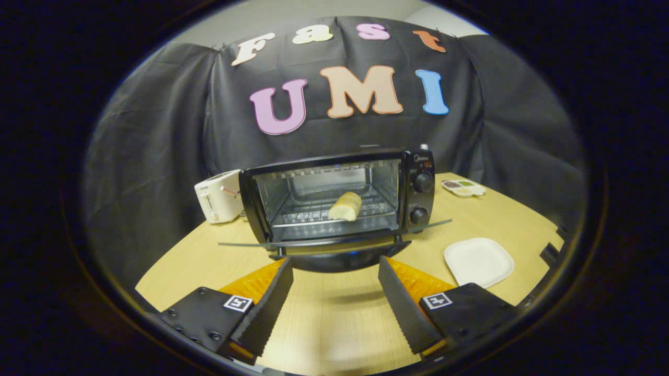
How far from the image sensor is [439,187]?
0.574 metres

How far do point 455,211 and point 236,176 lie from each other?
0.698 meters

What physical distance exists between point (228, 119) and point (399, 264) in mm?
962

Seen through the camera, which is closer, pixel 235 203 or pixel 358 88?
pixel 235 203

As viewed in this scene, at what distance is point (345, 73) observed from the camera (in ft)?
1.916

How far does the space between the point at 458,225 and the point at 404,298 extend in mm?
360

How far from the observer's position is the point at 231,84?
585mm

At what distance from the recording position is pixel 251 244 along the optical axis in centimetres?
33.7

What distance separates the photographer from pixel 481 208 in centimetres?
37.7

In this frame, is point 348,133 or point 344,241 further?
point 348,133

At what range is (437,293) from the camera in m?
0.073

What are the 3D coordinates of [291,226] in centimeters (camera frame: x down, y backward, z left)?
(7.3, -32.6, 9.3)

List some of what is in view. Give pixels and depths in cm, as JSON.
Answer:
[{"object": "toaster oven", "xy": [339, 201], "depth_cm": 31.1}]

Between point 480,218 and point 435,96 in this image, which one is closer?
point 480,218

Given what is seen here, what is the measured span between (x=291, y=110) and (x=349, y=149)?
0.342 meters

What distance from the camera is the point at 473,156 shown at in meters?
0.763

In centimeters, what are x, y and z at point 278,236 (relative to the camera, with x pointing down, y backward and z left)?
(9.2, -31.1, 11.6)

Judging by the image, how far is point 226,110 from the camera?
643 mm
